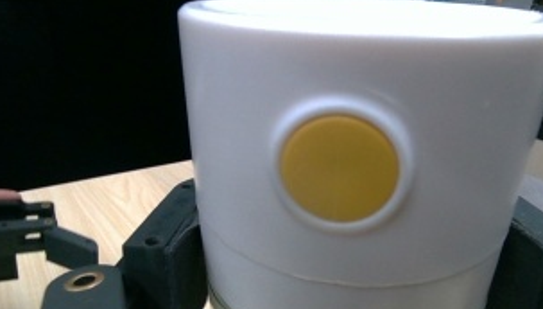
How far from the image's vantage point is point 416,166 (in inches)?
2.10

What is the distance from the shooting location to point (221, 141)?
0.206 ft

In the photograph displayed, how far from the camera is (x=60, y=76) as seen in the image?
1.234m

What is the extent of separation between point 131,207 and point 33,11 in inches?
36.80

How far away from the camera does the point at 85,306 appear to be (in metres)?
0.064

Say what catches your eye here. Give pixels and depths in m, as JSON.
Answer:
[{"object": "white lid", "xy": [370, 160], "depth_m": 0.053}, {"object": "round yellow button", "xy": [337, 169], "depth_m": 0.054}]

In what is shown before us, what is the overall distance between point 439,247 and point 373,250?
11 millimetres

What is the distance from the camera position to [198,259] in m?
0.084

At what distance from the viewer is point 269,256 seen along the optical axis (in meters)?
0.064

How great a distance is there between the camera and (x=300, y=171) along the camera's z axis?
0.185ft

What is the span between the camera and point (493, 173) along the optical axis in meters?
0.058

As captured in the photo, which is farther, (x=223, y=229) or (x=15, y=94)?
(x=15, y=94)

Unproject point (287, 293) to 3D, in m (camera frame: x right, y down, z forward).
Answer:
(0.003, 0.024, 0.065)

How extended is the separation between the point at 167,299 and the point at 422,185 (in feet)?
0.170

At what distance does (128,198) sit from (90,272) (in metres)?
0.463

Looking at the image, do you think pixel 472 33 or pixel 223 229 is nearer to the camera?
pixel 472 33

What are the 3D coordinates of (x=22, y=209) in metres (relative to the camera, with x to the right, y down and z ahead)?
(-0.185, 0.041, 0.302)

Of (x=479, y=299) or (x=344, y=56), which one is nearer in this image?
(x=344, y=56)
